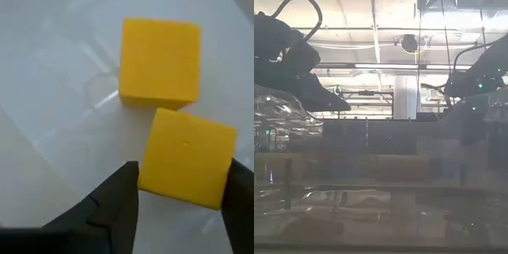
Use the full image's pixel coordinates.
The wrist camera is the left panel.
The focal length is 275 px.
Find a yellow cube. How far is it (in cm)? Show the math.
Location: (187, 156)
Opposite edges: (145, 146), (228, 169)
Size in the image = sqrt((228 - 145)^2 + (169 - 146)^2) = 86 px
Physical size ≈ 2.9 cm
Distance from the camera = focal length * physical size / size in the image = 275 * 2.9 / 86 = 9.3 cm
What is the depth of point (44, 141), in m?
0.130
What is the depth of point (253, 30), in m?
0.140
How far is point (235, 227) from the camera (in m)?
0.086
